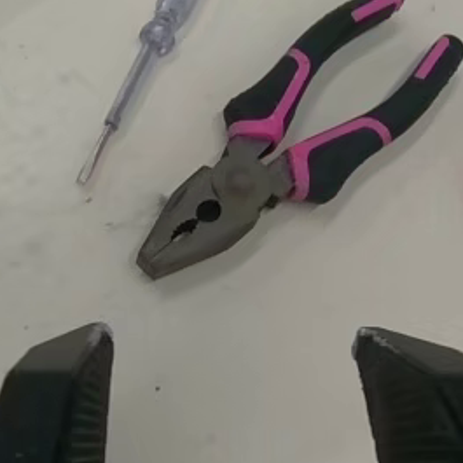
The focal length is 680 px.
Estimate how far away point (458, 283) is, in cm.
24.3
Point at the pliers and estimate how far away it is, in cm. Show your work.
Pixel: (221, 201)
Edges: (244, 93), (336, 193)
Apparent size = sqrt((336 - 244)**2 + (193 - 93)**2) = 136 px
True size ~ 4.8 cm
Depth = focal length * true size / apparent size = 680 * 4.8 / 136 = 24.0 cm
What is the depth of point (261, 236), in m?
0.23
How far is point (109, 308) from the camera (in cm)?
21.8
